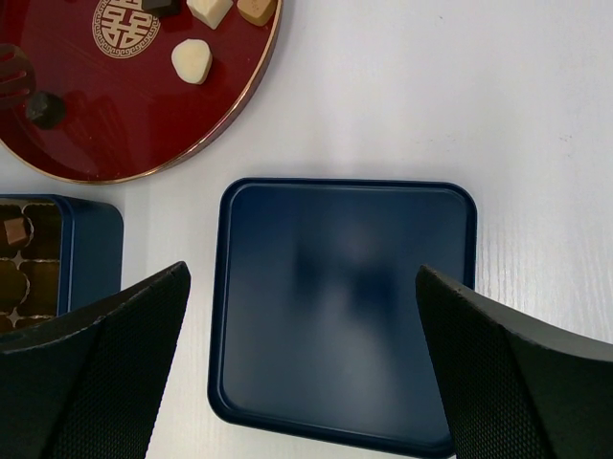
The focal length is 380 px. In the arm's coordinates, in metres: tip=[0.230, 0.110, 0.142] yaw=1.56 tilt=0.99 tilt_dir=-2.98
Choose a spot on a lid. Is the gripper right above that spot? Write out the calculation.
Lid: pixel (345, 306)
Spot straight below the gripper: (347, 270)
Gap right in the image: about -0.003 m
Gap up in the image: about -0.027 m
Image right, in the arm's axes = (cos(yaw), sin(yaw)) = (cos(1.56), sin(1.56)) = (0.011, 1.000)
Image up, in the arm's axes = (-sin(yaw), cos(yaw)) = (-1.000, 0.011)
Move = gap right * image right + gap up * image up = -0.003 * (0.011, 1.000) + (-0.027) * (-1.000, 0.011) = (0.027, -0.003) m
New position = tip + move = (0.230, 0.110) + (0.027, -0.003) = (0.257, 0.107) m
Length of the move = sqrt(0.027^2 + (-0.003)^2) = 0.027 m
Lined up (within 0.02 m)? 0.027 >= 0.02, so no
